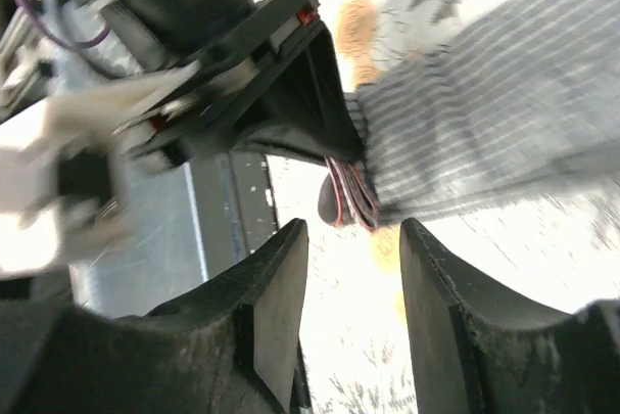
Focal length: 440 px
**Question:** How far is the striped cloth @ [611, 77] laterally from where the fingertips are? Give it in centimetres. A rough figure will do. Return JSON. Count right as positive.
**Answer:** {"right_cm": 12}

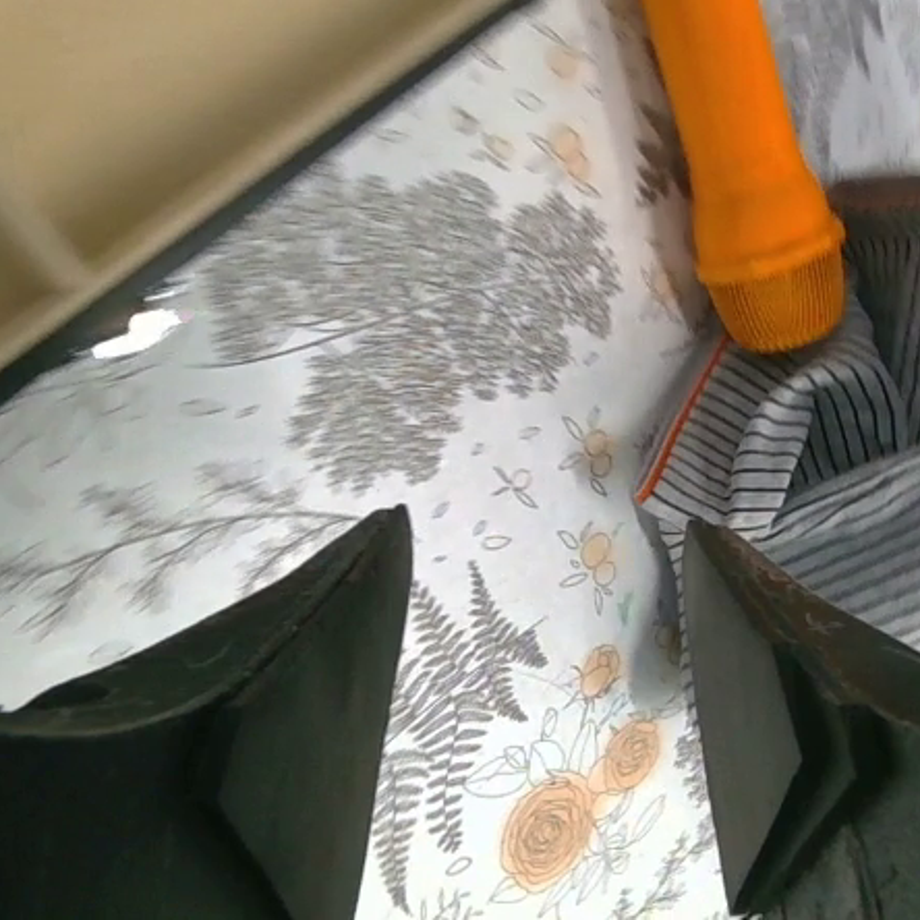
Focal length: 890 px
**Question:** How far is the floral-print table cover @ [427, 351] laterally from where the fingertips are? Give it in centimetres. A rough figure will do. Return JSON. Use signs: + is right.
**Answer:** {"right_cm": -4}

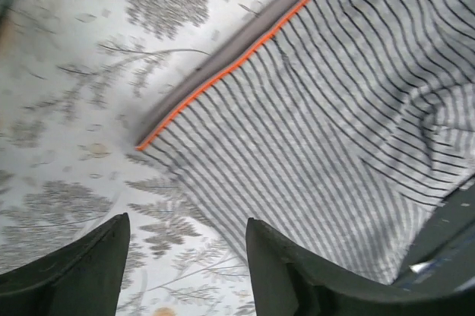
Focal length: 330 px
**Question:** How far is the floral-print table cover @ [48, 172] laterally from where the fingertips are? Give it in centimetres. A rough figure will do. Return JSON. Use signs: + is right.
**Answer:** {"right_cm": -9}

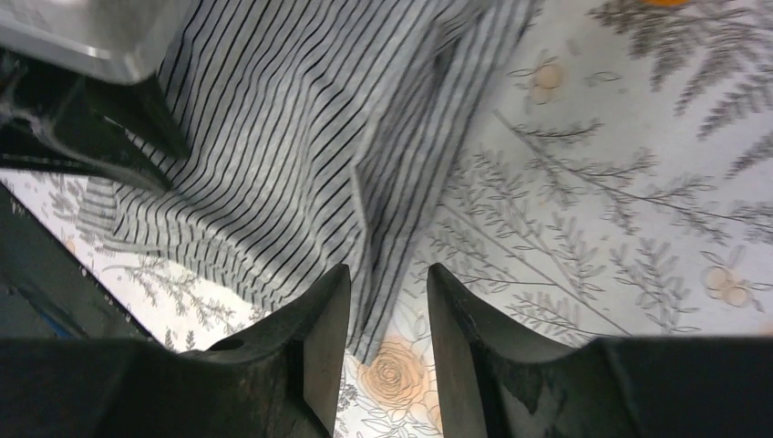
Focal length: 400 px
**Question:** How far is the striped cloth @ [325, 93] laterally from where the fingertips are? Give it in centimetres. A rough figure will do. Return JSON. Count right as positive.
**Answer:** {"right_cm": -3}

